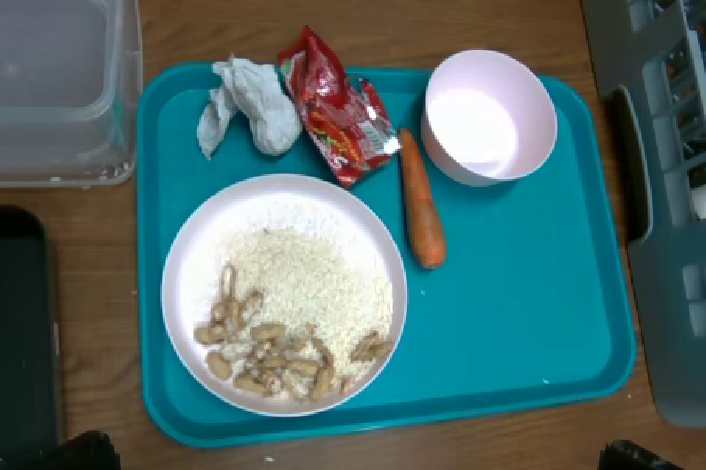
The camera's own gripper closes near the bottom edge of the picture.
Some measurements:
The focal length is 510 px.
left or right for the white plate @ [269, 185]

left

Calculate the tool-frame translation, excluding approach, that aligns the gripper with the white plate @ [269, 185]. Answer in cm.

7.1 left, then 3.6 down

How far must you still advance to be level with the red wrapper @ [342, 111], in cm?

37.9

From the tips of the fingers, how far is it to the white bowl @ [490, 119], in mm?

431

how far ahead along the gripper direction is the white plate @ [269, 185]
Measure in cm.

32.0

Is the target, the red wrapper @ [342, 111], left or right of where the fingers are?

left

